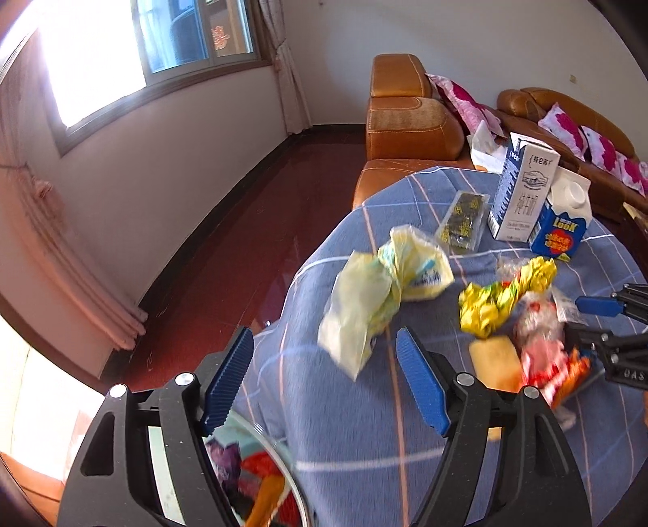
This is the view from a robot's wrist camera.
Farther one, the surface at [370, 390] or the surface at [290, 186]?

surface at [290, 186]

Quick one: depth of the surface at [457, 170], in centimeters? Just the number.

35.7

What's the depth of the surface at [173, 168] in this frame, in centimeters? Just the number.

103.1

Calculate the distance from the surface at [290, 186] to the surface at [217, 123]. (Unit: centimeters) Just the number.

68.7

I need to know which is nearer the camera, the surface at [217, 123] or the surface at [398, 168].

surface at [398, 168]

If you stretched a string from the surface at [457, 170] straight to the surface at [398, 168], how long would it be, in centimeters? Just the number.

55.4

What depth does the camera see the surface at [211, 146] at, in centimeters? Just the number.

126.6

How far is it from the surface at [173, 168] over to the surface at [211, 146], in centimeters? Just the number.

33.5

